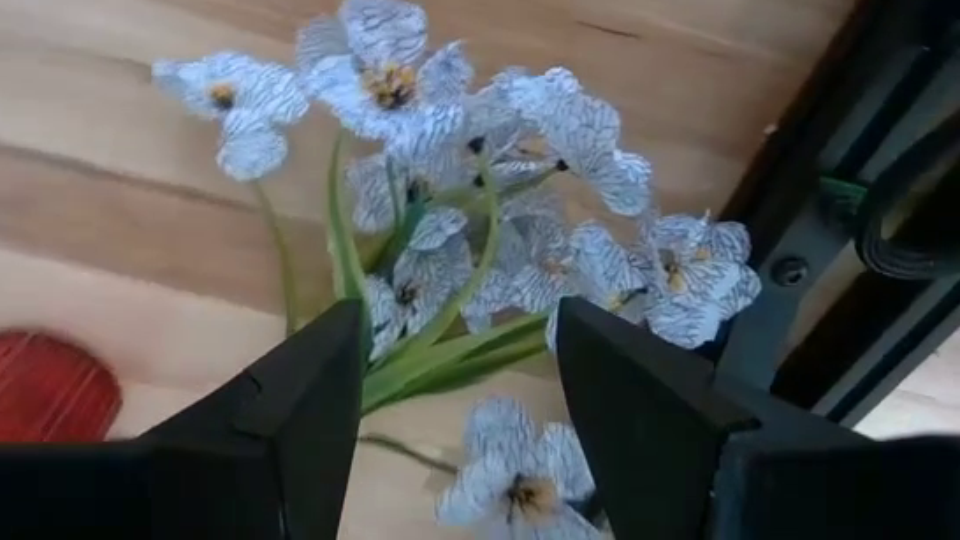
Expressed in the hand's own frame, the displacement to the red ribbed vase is 14.6 cm left, 6.9 cm down and 7.1 cm forward.
